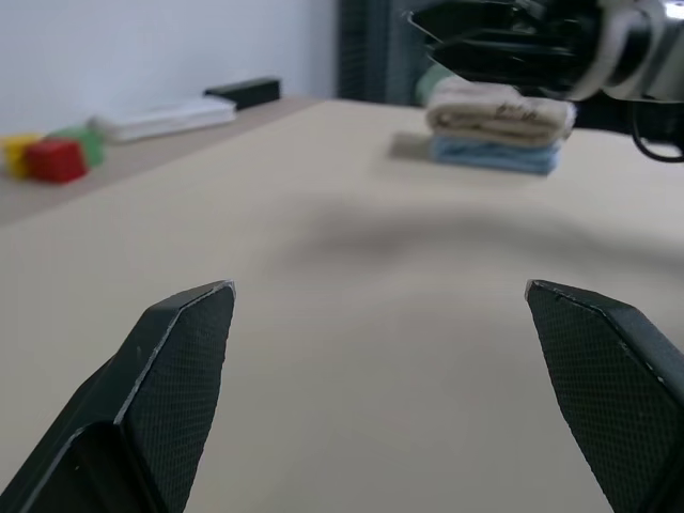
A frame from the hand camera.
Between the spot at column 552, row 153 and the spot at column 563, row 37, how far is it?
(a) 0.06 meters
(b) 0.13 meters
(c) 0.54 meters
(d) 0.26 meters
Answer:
(d)
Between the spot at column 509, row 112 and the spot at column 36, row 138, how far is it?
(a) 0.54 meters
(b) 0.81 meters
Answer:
(a)
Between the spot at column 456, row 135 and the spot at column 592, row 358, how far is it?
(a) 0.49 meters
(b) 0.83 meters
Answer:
(a)
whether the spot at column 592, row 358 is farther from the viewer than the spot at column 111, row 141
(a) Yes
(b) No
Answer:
(b)
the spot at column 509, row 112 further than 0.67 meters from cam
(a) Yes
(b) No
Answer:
(b)
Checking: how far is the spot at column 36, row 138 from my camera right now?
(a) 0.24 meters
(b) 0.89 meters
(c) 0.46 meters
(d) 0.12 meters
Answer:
(c)
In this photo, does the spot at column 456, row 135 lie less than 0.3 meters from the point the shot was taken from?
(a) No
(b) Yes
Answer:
(a)
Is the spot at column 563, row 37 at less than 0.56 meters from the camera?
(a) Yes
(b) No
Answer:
(a)
